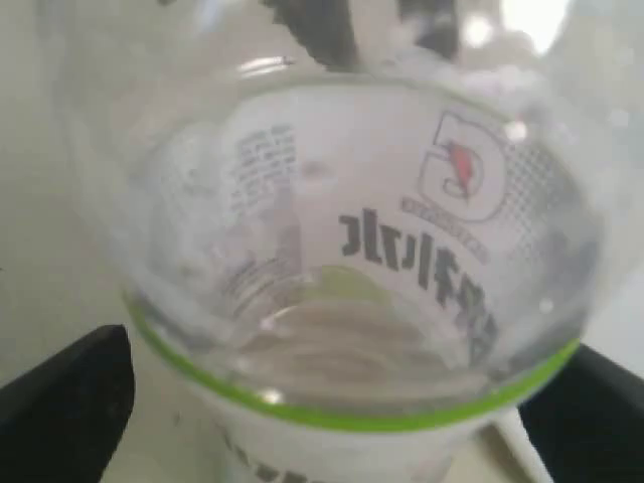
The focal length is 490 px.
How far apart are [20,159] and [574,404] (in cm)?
30.6

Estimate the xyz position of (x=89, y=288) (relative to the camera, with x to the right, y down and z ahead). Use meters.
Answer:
(-0.106, 0.030, 0.229)

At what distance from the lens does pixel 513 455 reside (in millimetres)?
178

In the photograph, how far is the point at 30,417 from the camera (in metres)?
0.073

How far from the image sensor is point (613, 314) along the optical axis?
0.724ft

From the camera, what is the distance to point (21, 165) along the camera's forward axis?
28.7cm

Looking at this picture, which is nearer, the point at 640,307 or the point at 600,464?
the point at 600,464

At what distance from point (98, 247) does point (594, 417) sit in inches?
8.93

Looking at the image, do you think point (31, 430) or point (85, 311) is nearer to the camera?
point (31, 430)

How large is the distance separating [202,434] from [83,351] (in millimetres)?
114

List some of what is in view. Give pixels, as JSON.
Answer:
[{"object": "bottle", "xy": [352, 252]}]

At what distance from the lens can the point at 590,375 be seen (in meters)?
0.082

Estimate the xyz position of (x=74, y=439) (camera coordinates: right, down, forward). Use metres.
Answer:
(-0.041, 0.036, 0.083)

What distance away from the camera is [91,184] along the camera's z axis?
0.286 meters

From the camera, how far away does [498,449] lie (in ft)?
0.589

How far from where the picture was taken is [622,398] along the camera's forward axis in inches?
2.95

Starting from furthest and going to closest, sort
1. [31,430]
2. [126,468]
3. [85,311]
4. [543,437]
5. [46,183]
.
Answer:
[46,183] > [85,311] > [126,468] > [543,437] > [31,430]

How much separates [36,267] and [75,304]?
33 millimetres
